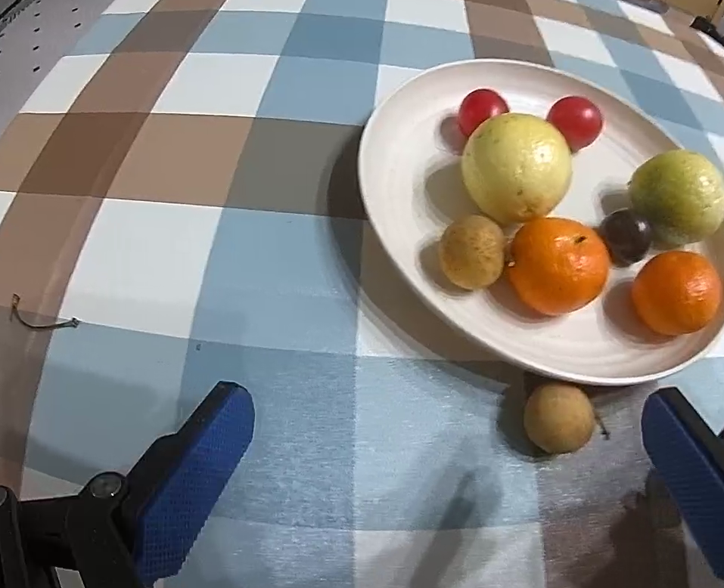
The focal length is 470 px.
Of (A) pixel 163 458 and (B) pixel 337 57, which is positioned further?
(B) pixel 337 57

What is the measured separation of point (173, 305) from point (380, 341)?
8.5 cm

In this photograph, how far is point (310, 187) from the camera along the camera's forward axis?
21.6cm

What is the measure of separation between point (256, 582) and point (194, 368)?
0.080 m

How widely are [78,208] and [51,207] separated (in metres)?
0.019

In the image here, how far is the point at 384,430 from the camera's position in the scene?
0.161 meters

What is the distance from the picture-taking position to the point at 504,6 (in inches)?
13.59

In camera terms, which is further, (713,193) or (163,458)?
(713,193)

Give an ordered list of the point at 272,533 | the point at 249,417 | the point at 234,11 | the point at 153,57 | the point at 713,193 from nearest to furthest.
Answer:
the point at 249,417, the point at 272,533, the point at 713,193, the point at 153,57, the point at 234,11

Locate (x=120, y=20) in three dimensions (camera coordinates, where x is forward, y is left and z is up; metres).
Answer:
(0.295, 0.209, 0.211)

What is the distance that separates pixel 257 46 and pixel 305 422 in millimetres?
244

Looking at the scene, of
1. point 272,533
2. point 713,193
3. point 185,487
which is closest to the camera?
point 185,487

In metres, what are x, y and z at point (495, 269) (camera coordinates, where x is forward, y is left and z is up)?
(0.170, -0.050, 0.009)

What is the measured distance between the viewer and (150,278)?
185 millimetres

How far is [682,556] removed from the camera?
133 mm

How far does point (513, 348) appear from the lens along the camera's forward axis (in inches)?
6.77

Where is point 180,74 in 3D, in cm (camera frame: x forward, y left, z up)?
(25.7, 12.1, 13.4)

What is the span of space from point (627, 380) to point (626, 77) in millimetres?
290

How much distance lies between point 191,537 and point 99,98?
10.57 inches

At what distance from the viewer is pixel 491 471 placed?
15.5 cm

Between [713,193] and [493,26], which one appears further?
[493,26]

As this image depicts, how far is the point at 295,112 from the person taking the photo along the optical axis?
243 millimetres

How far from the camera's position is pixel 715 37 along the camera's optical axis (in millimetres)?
1451
